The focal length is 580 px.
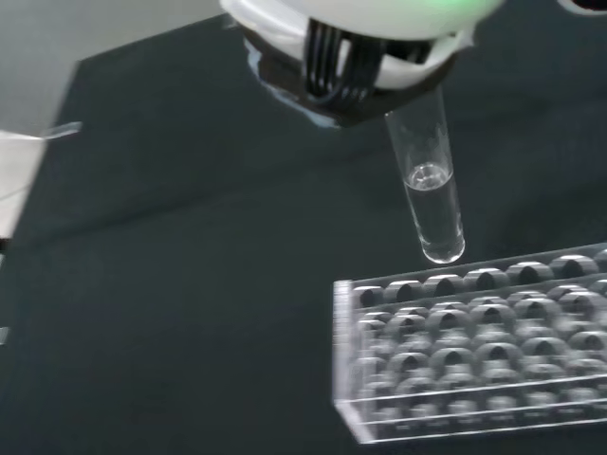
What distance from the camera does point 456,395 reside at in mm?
370

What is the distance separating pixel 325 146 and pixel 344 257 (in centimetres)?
13.4

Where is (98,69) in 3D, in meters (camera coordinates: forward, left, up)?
(0.781, 0.278, 0.213)

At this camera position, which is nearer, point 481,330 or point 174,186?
point 481,330

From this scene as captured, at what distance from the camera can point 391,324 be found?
40.4cm

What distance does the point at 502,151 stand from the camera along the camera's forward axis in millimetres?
486

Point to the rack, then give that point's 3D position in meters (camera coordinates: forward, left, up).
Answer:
(474, 342), at (0.386, -0.112, -0.076)

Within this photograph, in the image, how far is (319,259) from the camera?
0.476 metres

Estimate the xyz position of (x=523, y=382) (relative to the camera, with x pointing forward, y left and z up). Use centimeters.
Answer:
(36.5, -13.5, -9.7)

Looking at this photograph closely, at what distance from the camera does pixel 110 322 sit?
0.502m

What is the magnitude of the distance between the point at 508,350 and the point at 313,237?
184 mm

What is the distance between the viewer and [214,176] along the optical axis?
57.7 centimetres

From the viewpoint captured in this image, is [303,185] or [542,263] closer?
[542,263]

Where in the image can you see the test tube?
[428, 194]

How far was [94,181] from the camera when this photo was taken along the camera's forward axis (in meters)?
0.633

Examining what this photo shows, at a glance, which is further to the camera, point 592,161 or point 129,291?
point 129,291

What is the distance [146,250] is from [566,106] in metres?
0.392

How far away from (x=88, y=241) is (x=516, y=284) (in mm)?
400

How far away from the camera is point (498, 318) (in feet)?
1.281
